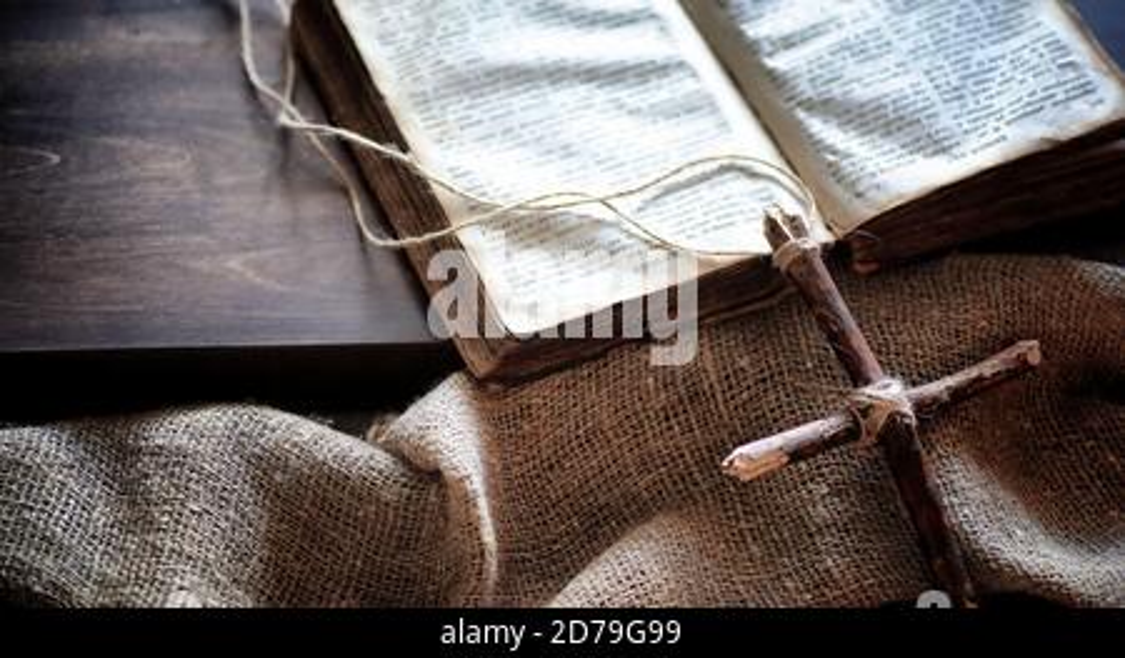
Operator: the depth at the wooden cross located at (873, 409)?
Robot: 71.5 centimetres
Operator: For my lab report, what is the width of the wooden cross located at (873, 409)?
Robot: 11.4 centimetres
